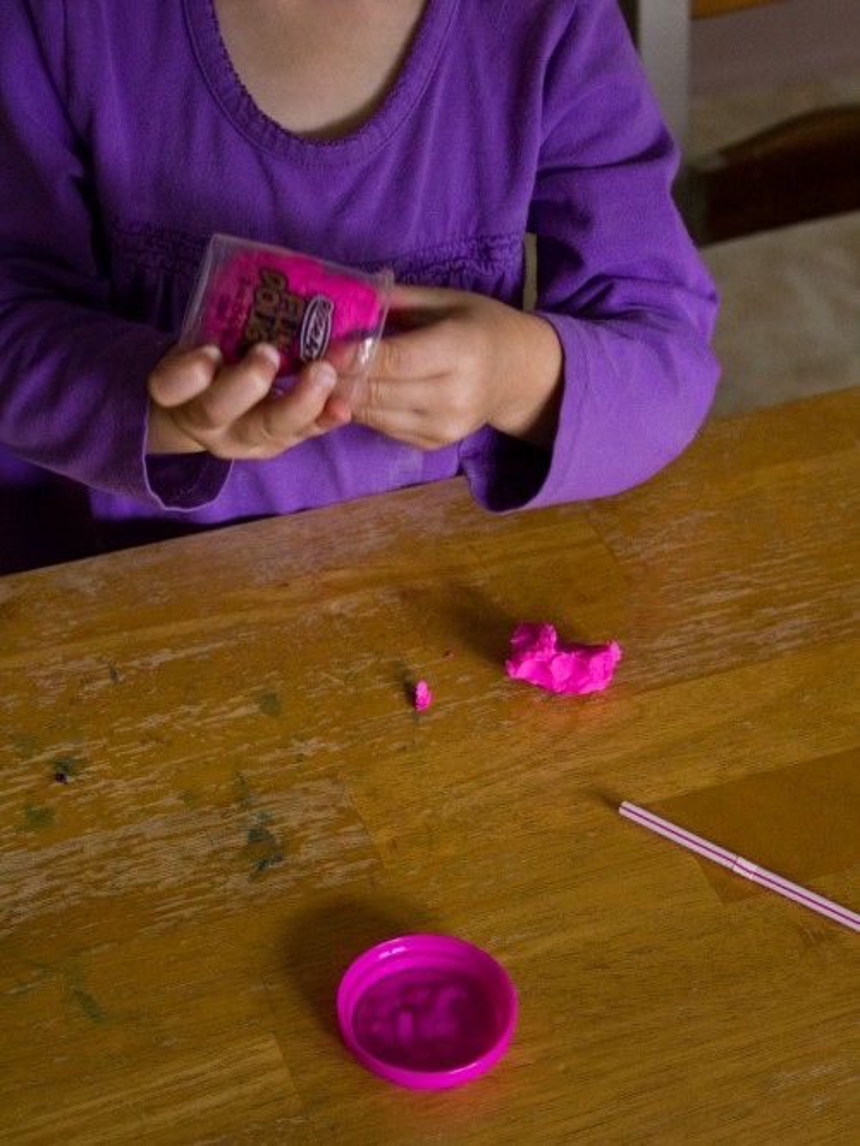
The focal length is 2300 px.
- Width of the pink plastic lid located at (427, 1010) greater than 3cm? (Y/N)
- Y
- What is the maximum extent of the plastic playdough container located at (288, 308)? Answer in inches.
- ~3in
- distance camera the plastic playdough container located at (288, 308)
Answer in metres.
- ~0.85m
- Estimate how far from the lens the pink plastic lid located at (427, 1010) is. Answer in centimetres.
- ~81cm
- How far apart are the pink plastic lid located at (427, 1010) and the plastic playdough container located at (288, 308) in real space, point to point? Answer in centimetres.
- ~26cm
